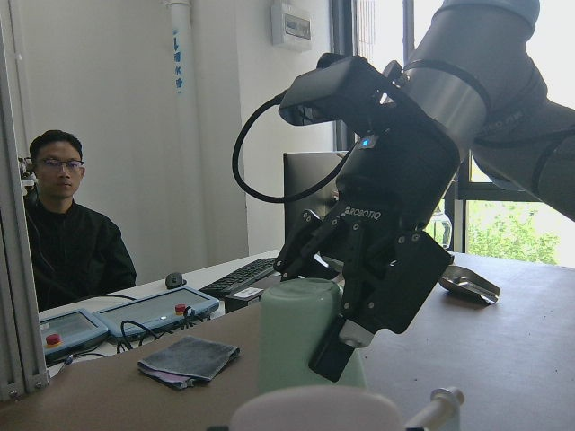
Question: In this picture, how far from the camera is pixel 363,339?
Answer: 243 mm.

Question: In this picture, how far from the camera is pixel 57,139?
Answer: 1608 mm.

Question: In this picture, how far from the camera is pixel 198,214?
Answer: 2711 mm.

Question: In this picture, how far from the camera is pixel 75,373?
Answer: 670 mm.

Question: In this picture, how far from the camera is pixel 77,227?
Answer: 1665 mm.

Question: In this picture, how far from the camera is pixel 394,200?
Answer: 272 mm.

